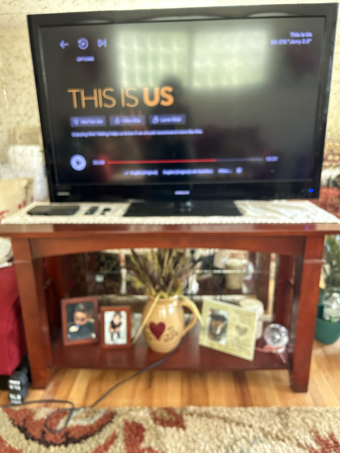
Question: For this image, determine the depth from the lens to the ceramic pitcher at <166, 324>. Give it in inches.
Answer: about 66.9 in

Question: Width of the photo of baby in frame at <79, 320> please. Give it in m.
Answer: about 0.140 m

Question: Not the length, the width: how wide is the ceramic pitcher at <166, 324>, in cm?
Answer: about 21.9 cm

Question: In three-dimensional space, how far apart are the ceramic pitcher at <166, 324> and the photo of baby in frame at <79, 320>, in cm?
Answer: about 36.7 cm

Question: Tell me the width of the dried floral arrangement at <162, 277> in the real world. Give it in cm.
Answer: about 22.6 cm

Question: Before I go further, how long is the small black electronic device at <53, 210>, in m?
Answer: about 0.191 m

